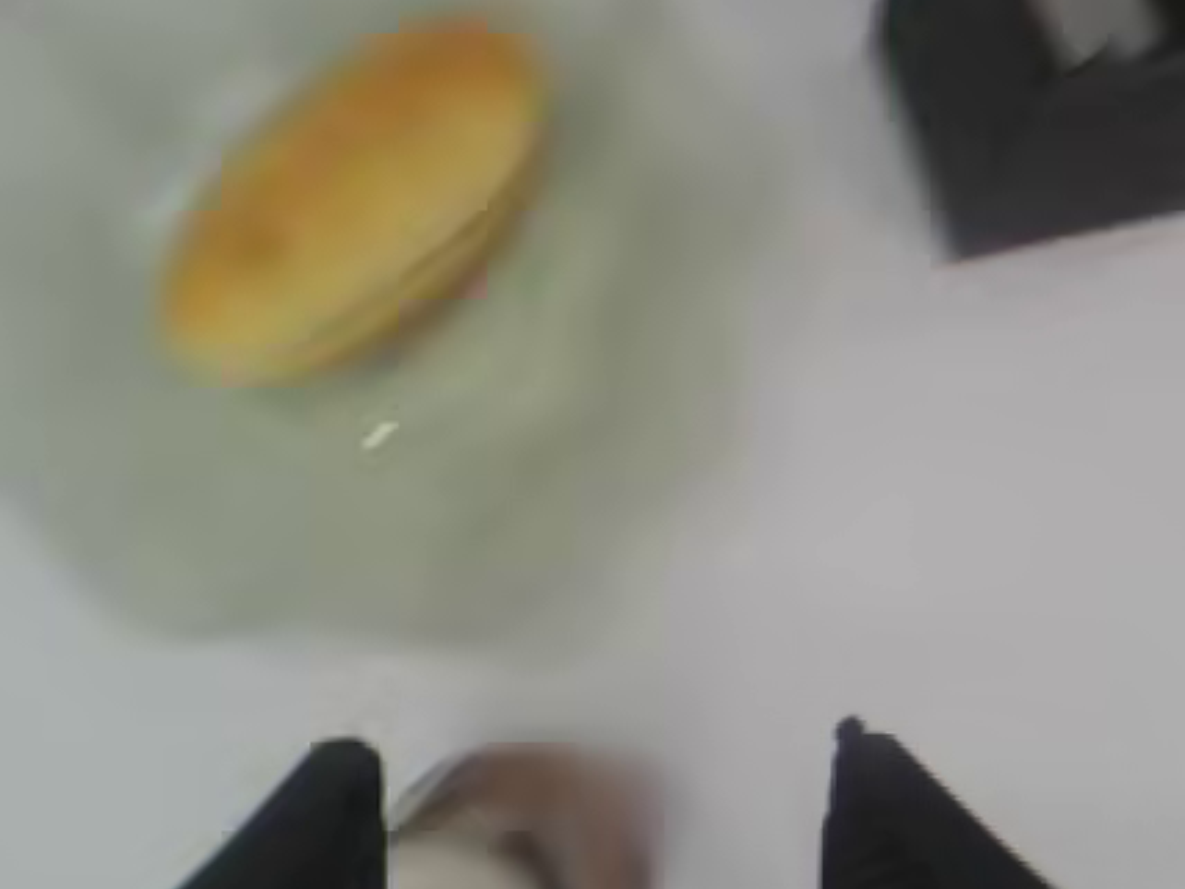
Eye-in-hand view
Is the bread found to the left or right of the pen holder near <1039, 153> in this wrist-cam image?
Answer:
Left.
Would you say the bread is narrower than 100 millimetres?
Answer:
Yep.
